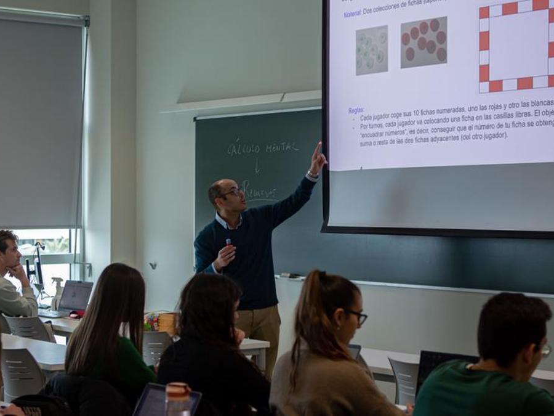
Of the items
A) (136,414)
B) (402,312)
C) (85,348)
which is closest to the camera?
(136,414)

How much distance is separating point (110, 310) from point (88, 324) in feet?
0.30

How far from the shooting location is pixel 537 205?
462 centimetres

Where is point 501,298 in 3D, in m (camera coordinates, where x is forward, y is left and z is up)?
(2.21, -0.60, -0.24)

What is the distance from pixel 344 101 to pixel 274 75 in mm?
1114

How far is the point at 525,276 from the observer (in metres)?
4.93

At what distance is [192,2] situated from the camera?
716cm

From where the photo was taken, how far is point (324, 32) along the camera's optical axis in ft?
18.2

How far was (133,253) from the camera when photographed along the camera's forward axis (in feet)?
25.2

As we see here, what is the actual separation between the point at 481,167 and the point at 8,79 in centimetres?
453

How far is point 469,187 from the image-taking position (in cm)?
490

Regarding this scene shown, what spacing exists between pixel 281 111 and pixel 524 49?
7.14 feet

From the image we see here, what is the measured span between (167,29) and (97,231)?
6.43ft

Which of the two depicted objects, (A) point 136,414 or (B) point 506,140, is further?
(B) point 506,140

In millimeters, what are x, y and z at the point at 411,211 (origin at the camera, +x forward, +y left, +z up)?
(5196, -851, -23)

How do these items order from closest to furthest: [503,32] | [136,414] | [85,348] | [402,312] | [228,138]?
[136,414], [85,348], [503,32], [402,312], [228,138]

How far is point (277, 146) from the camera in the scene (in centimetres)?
630

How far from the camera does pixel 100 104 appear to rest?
7.63m

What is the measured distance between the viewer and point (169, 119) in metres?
7.33

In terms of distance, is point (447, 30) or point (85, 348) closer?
point (85, 348)

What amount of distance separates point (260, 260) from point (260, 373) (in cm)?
255

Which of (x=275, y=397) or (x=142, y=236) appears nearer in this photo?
(x=275, y=397)

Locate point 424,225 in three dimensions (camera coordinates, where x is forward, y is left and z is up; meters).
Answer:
(5.11, -0.92, -0.11)
